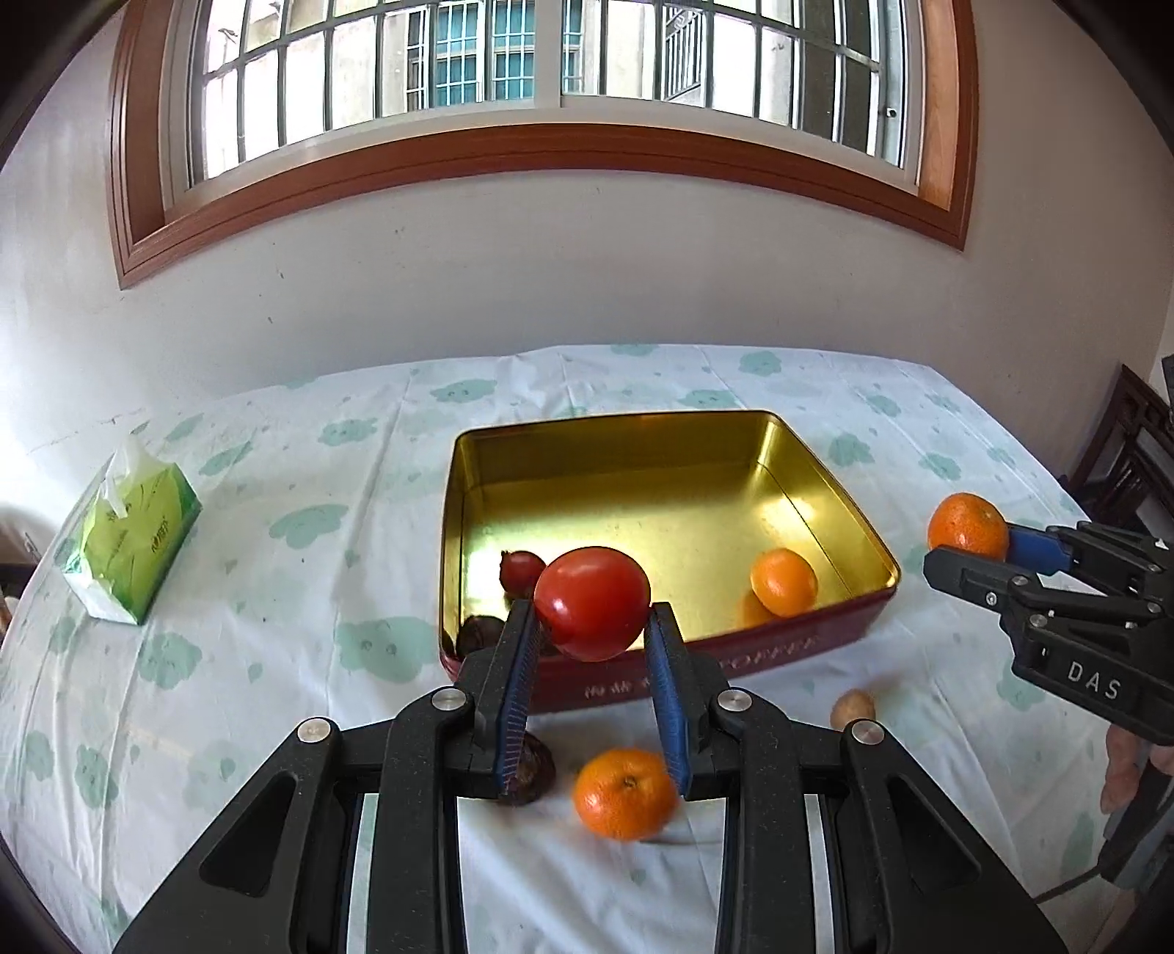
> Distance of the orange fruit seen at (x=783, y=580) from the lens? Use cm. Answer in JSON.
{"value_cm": 22.8}
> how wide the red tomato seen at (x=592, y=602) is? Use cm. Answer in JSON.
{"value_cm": 2.9}
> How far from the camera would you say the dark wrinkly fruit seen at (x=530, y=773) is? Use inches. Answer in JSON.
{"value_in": 6.2}
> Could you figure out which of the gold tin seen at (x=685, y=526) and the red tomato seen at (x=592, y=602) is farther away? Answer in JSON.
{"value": "gold tin"}
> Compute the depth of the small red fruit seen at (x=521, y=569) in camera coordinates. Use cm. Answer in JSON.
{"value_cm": 23.9}
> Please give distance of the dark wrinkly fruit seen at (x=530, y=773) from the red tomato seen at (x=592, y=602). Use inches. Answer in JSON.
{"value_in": 4.0}
